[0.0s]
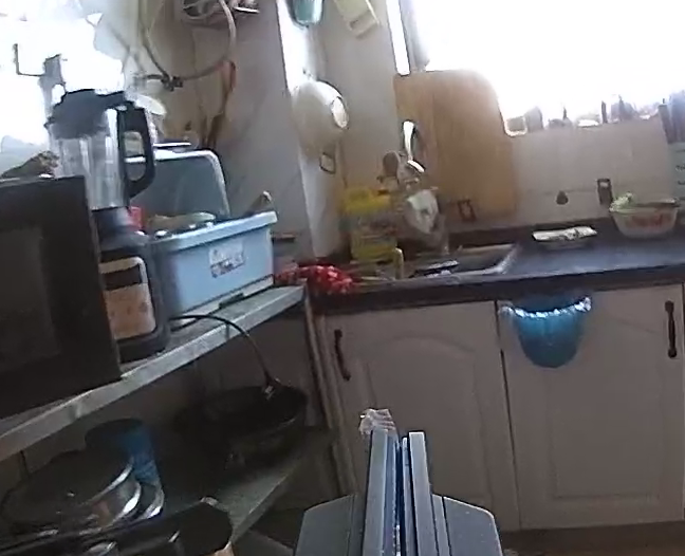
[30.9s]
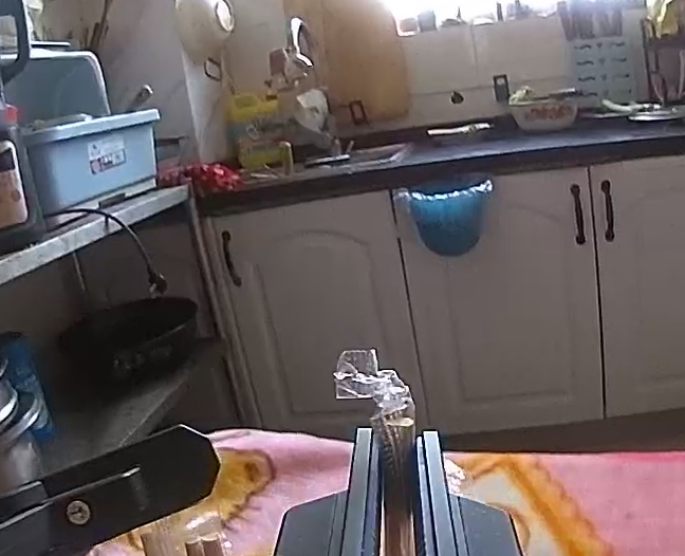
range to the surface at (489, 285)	1.34 m
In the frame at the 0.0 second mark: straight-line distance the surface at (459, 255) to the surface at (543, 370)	0.44 m
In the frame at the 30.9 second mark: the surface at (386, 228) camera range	1.35 m
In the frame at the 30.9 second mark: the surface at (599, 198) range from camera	1.24 m
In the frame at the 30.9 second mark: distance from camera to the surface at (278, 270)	1.43 m
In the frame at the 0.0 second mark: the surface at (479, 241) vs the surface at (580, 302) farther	the surface at (479, 241)
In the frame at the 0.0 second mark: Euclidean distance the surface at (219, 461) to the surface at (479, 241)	0.98 m
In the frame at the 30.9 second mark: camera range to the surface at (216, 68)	1.80 m
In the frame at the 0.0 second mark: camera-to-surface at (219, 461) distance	1.35 m
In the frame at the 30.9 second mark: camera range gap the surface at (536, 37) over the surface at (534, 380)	0.30 m
